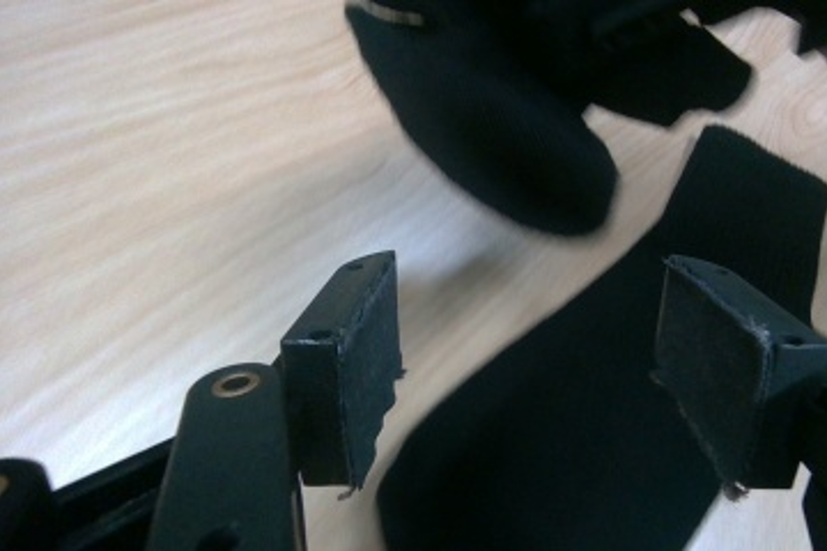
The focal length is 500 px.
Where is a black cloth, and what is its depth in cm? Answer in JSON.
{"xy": [550, 462], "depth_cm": 15.5}
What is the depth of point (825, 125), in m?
0.32
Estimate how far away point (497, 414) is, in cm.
16.0
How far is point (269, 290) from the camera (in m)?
0.17
